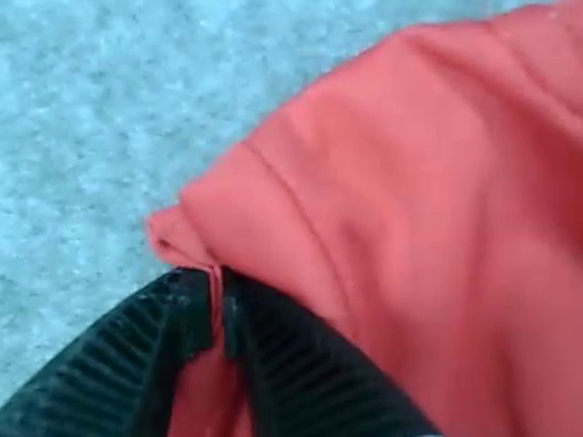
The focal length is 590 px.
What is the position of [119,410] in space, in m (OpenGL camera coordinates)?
(-0.027, -0.030, -0.092)

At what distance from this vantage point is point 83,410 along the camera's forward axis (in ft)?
0.300

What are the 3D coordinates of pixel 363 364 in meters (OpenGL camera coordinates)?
(0.012, -0.025, -0.104)

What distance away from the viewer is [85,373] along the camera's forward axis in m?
0.099

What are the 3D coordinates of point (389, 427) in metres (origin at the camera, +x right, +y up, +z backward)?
(0.014, -0.031, -0.090)

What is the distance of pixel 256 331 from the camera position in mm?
115

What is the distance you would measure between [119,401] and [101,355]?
12mm

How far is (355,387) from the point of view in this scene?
0.325ft

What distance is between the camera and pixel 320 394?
0.320ft

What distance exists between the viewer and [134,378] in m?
0.099

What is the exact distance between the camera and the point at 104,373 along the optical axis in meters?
0.099

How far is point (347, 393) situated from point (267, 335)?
0.072 ft

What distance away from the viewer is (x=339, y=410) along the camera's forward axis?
0.309 feet

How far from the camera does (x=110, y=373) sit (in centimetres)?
9.9
